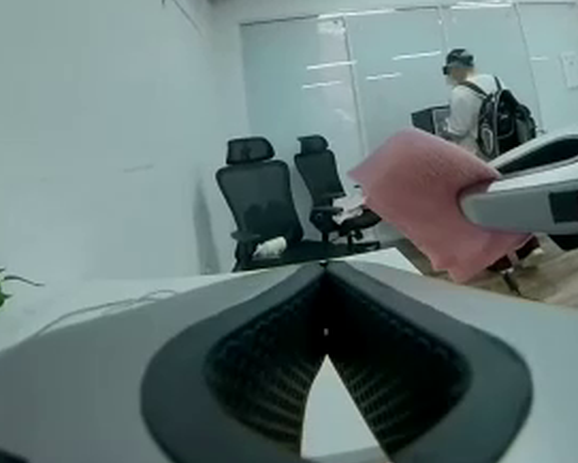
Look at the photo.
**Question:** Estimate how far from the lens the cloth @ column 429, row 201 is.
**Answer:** It's 21 centimetres away.

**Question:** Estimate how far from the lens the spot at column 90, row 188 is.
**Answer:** It's 100 centimetres away.

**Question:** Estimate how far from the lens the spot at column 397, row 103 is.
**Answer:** It's 290 centimetres away.

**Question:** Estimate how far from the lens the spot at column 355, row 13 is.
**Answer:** It's 264 centimetres away.

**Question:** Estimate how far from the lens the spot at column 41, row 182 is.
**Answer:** It's 77 centimetres away.

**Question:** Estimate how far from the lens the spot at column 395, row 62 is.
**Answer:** It's 279 centimetres away.

